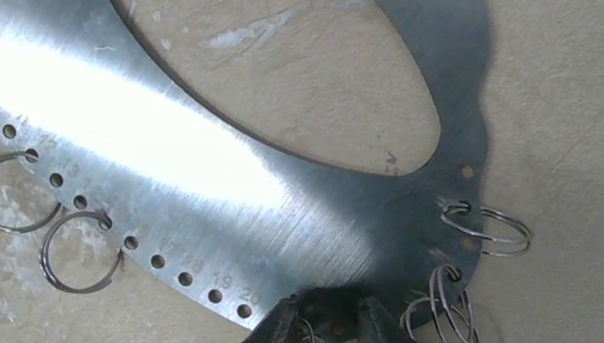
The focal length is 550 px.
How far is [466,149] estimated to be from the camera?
14.2 centimetres

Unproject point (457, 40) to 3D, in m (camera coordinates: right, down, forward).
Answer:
(0.040, -0.033, 0.139)

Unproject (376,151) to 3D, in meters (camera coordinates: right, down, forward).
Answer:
(0.020, -0.005, 0.147)

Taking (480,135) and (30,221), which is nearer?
(480,135)

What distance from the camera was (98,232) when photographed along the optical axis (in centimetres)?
16.5

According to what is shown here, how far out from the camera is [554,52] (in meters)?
0.14

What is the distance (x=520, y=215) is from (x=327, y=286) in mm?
56

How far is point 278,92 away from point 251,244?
43mm

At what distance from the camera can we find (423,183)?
0.473 feet

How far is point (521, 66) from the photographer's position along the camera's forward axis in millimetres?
138

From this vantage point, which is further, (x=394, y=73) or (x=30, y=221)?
(x=30, y=221)

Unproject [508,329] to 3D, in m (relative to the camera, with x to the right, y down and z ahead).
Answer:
(0.057, 0.043, 0.145)

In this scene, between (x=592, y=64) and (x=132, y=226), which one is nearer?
(x=592, y=64)

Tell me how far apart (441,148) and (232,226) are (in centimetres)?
6.1

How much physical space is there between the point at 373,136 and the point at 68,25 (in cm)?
9.0

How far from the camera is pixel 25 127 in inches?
6.38

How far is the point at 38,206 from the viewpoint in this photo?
0.17 metres

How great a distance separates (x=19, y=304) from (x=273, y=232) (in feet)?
0.28

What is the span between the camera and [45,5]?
0.16m

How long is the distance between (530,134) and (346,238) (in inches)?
2.19

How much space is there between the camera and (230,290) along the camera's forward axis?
6.16 inches
